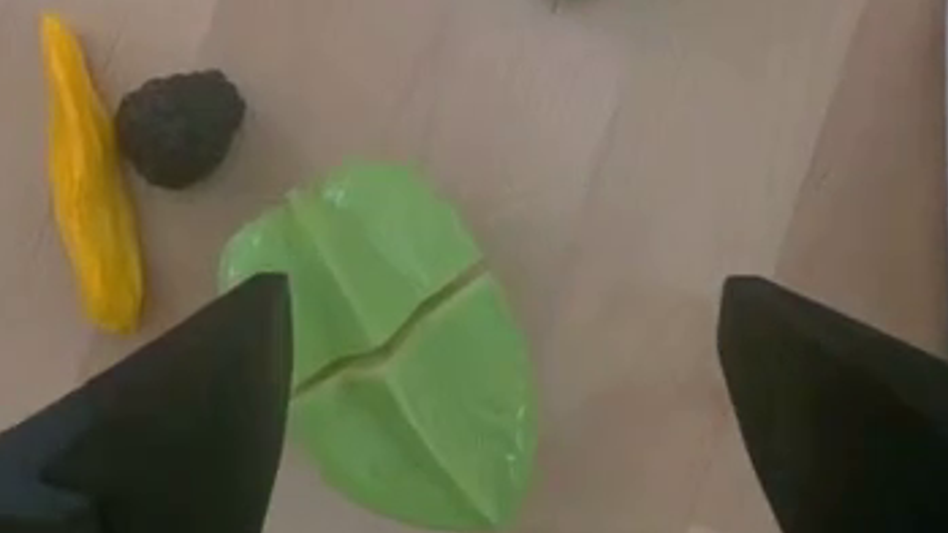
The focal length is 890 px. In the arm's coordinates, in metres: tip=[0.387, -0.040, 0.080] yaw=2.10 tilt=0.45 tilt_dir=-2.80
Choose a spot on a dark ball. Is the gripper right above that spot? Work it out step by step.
Dark ball: at (180, 112)
Spot straight below the gripper: (434, 295)
Offset right in the picture ≈ -0.050 m
Offset up in the picture ≈ 0.036 m
Picture right, in the arm's axes = (cos(yaw), sin(yaw)) = (cos(2.10), sin(2.10)) = (-0.505, 0.863)
Picture up, in the arm's axes = (-sin(yaw), cos(yaw)) = (-0.863, -0.505)
Move = offset right · picture right + offset up · picture up = -0.050 · (-0.505, 0.863) + 0.036 · (-0.863, -0.505) = (-0.006, -0.061) m
New position = tip + move = (0.387, -0.040) + (-0.006, -0.061) = (0.381, -0.101) m
Length of the move = √((-0.006)² + (-0.061)²) = 0.061 m
Lined up (within 0.02 m)? 0.061 ≥ 0.02, so no
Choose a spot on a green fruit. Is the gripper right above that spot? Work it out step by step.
Green fruit: at (411, 420)
Spot straight below the gripper: (434, 295)
Offset right in the picture ≈ -0.005 m
Offset up in the picture ≈ -0.022 m
Picture right, in the arm's axes = (cos(yaw), sin(yaw)) = (cos(2.10), sin(2.10)) = (-0.505, 0.863)
Picture up, in the arm's axes = (-sin(yaw), cos(yaw)) = (-0.863, -0.505)
Move = offset right · picture right + offset up · picture up = -0.005 · (-0.505, 0.863) + (-0.022) · (-0.863, -0.505) = (0.022, 0.007) m
New position = tip + move = (0.387, -0.040) + (0.022, 0.007) = (0.409, -0.033) m
Length of the move = √(0.022² + 0.007²) = 0.023 m
Lined up (within 0.02 m)? 0.023 ≥ 0.02, so no
